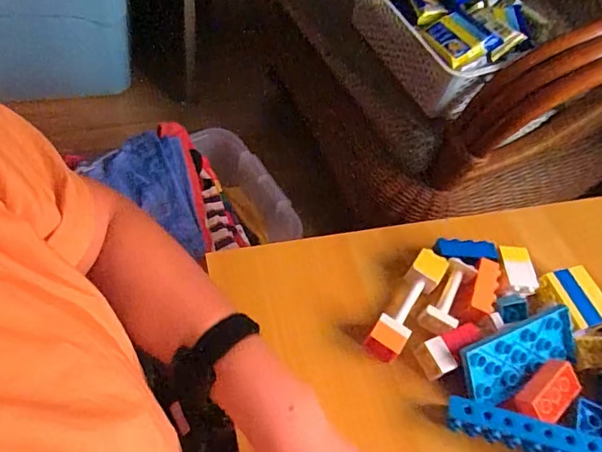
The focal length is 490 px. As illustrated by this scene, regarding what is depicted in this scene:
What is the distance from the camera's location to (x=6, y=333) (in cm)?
20.5

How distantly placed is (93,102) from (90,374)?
117.0cm

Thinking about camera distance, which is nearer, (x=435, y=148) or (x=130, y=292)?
(x=130, y=292)

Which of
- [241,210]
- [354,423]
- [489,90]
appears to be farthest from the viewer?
[241,210]

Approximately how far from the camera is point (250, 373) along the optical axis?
33.4 cm

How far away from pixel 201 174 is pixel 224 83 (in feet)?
1.64

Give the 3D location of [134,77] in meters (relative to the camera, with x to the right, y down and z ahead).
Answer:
(-0.447, -0.399, 1.242)

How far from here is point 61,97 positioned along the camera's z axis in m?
1.23

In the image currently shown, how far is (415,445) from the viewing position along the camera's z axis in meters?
0.48

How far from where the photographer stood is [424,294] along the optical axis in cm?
54.4

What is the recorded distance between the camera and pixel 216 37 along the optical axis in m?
1.20

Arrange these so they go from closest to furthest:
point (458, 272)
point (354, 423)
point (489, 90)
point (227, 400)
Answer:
1. point (227, 400)
2. point (354, 423)
3. point (458, 272)
4. point (489, 90)

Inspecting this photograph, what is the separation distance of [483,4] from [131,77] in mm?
875

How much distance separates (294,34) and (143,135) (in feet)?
1.87

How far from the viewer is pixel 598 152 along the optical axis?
103.3 centimetres

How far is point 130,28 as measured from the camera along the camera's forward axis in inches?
43.07

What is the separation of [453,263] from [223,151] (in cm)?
55.8

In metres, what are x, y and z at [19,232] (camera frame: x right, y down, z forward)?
(-0.139, 0.003, 0.227)

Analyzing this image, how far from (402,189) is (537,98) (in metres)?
0.26

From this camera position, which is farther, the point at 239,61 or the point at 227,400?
the point at 239,61

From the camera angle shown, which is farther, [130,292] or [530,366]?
[530,366]

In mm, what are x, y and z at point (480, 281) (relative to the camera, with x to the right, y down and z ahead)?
(190, 58, 546)

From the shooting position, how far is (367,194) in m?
0.92
